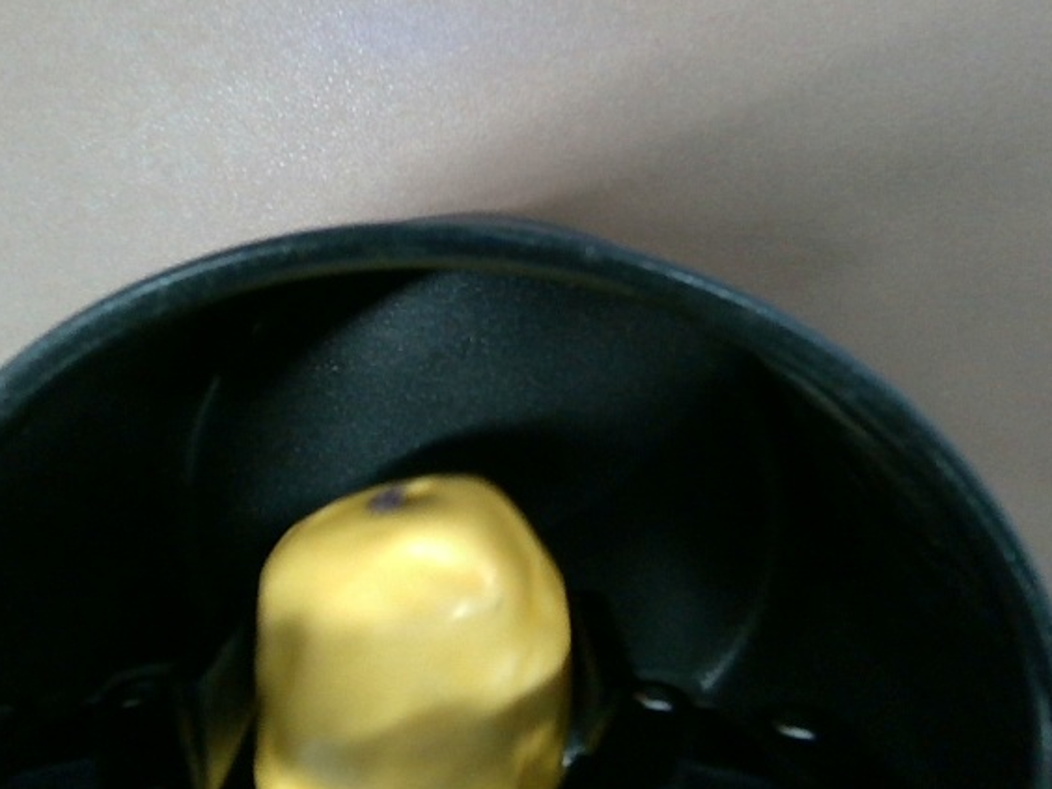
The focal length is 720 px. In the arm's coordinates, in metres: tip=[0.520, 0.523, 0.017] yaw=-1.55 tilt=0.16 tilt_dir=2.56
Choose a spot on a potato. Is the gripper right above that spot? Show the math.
Potato: pixel (411, 648)
Going straight down, the gripper lands at: (423, 623)
Offset right in the image ≈ 0.003 m
Offset up in the image ≈ 0.021 m, after correcting for the viewing angle (in raw pixels, the point is below the landing spot)
Image right, in the arm's axes = (cos(yaw), sin(yaw)) = (cos(-1.55), sin(-1.55)) = (0.021, -1.000)
Image up, in the arm's axes = (-sin(yaw), cos(yaw)) = (1.000, 0.021)
Move = offset right × image right + offset up × image up = 0.003 × (0.021, -1.000) + 0.021 × (1.000, 0.021) = (0.021, -0.003) m
New position = tip + move = (0.520, 0.523) + (0.021, -0.003) = (0.541, 0.520) m
Length of the move = √(0.021² + (-0.003)²) = 0.021 m
Lined up (within 0.02 m)? 0.021 ≥ 0.02, so no
